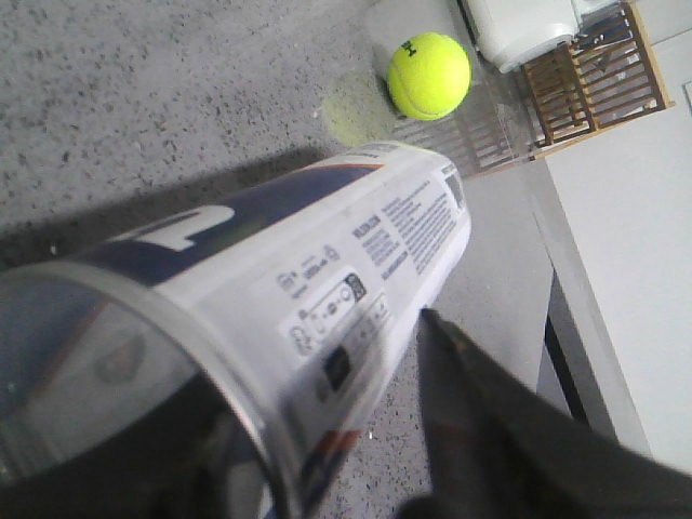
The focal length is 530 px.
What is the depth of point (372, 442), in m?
0.248
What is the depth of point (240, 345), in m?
0.089
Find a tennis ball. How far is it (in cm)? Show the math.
Location: (428, 75)
Opposite edges: (399, 47), (457, 105)
Span in pixels = √((457 − 399)² + (105 − 47)²) = 82 px
Physical span ≈ 6.6 cm
Distance = focal length × physical span ÷ span in pixels = 530 × 6.6 ÷ 82 = 42.7 cm
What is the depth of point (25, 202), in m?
0.138
